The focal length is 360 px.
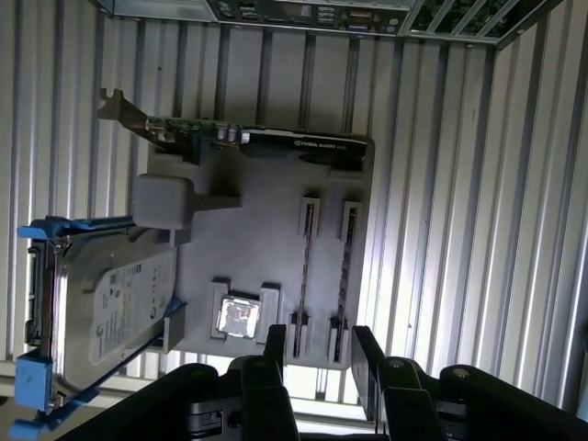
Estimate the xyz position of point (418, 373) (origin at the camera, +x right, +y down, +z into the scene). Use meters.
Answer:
(0.038, 0.045, 0.110)

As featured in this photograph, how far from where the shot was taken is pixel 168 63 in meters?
0.329

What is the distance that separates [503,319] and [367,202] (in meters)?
0.166

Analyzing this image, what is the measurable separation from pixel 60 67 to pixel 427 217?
366mm

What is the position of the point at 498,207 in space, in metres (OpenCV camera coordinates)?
(0.182, -0.015, 0.322)

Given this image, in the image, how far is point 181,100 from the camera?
1.086 feet

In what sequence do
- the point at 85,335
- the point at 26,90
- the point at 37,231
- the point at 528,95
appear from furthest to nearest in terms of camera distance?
the point at 26,90
the point at 528,95
the point at 85,335
the point at 37,231

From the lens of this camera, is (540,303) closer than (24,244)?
Yes

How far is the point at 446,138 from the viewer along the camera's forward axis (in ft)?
1.046

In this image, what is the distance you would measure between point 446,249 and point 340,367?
0.145m

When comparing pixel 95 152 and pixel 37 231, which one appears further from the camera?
pixel 95 152

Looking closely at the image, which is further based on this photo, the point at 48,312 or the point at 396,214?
the point at 396,214

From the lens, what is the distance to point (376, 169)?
0.324 meters

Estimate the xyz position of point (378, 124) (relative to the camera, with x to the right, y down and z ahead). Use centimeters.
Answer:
(7.4, -8.8, 32.1)

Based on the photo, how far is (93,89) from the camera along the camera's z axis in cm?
33.5

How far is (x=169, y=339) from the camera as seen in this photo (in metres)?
0.310

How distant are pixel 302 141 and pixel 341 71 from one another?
110mm

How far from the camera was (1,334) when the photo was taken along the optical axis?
36.2 centimetres

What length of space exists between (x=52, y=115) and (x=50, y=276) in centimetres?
22.0

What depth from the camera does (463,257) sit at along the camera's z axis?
1.073ft

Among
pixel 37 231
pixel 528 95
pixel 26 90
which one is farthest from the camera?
pixel 26 90

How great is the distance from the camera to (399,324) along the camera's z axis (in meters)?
0.336

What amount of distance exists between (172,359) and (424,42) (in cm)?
37.5
